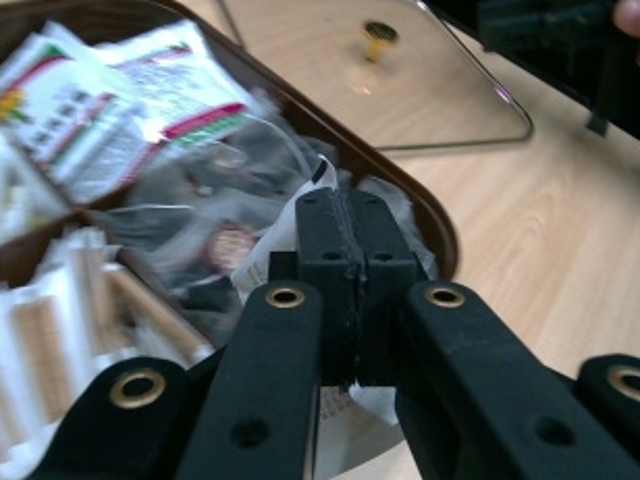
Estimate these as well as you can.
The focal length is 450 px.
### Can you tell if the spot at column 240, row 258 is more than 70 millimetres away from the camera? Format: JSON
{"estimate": true}

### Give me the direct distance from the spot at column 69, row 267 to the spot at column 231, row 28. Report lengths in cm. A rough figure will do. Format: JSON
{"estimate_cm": 29}

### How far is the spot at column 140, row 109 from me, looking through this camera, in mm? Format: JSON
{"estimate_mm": 219}

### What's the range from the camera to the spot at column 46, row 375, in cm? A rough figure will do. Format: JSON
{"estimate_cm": 14}

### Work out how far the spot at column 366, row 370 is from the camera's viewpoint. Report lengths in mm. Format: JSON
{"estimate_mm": 88}

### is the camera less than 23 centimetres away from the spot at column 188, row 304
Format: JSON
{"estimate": true}

